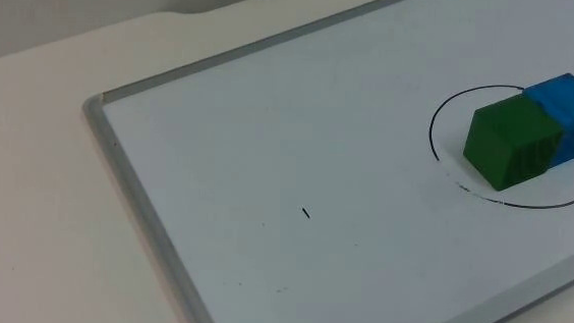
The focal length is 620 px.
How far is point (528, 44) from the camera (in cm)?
64.8
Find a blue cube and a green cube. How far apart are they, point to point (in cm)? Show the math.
Blue cube: pixel (566, 99), depth ≈ 50.7 cm
Green cube: pixel (514, 139), depth ≈ 48.2 cm
Gap in the image plane ≈ 6.1 cm
Depth gap = 50.7 - 48.2 = 2.5 cm
Total distance = sqrt(gap in the image plane^2 + depth gap^2) = sqrt(6.1^2 + 2.5^2) = 6.6 cm
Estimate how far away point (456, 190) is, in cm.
51.9
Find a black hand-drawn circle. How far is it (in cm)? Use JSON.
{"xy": [496, 201], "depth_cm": 50.9}
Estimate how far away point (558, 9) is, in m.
0.687
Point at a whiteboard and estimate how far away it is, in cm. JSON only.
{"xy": [333, 254], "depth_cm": 48.1}
